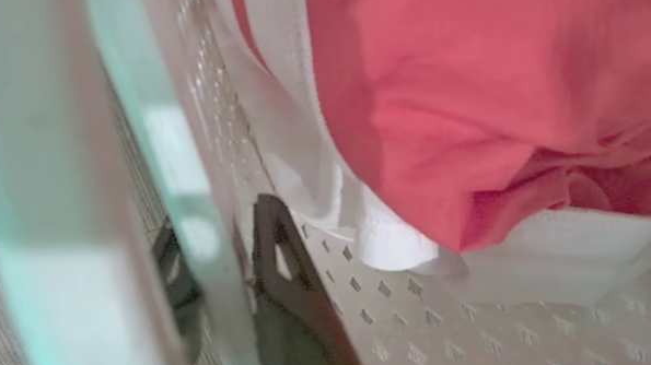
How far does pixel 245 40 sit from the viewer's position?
0.133m

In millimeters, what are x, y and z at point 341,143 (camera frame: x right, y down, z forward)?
(4, -10, 143)

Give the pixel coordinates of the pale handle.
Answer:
(42, 204)

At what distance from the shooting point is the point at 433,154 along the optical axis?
0.533 feet

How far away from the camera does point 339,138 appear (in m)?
0.142

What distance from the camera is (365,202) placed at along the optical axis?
166mm

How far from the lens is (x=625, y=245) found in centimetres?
20.4

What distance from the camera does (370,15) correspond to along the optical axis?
5.27 inches

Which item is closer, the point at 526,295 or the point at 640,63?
the point at 640,63

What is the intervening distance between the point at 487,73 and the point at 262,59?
63 millimetres

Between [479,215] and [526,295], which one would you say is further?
[526,295]

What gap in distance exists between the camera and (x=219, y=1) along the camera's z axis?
13.0cm

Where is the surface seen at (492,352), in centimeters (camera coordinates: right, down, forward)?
(5.9, 6.1, 20.6)

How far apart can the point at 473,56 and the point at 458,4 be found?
15 millimetres

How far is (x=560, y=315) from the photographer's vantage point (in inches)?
8.49

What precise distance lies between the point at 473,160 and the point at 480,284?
6.5cm

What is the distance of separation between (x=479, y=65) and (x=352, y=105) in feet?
0.124

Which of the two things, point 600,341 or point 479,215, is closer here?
point 479,215
